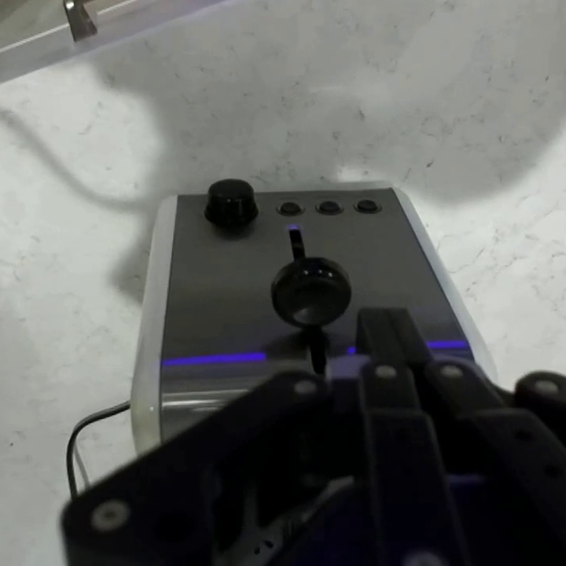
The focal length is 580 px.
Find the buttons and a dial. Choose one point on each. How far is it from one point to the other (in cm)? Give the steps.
Buttons: pixel (329, 207), depth ~ 32.5 cm
Dial: pixel (232, 203), depth ~ 30.3 cm
Difference in the image plane ~ 5.3 cm
Depth difference = 32.5 - 30.3 = 2.2 cm
Straight-line distance = sqrt(difference in the image plane**2 + depth difference**2) = sqrt(5.3**2 + 2.2**2) = 5.7 cm
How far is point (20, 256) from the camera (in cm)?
38.1
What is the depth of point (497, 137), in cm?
36.4
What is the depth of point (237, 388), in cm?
22.4
